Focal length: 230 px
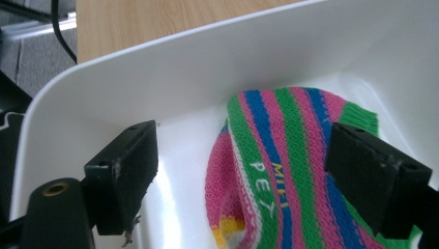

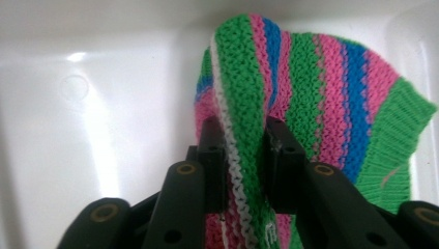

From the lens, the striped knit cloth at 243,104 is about 8 centimeters away.
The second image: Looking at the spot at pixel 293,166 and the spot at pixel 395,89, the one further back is the spot at pixel 395,89.
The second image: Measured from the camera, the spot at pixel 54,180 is 11 centimeters away.
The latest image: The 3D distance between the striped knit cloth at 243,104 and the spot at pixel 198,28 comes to 6 centimeters.
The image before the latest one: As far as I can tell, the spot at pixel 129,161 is 7 centimeters from the camera.
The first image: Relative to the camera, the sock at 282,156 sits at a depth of 17 centimeters.
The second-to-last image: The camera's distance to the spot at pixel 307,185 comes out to 17 centimeters.
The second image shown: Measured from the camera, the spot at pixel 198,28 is 11 centimeters away.
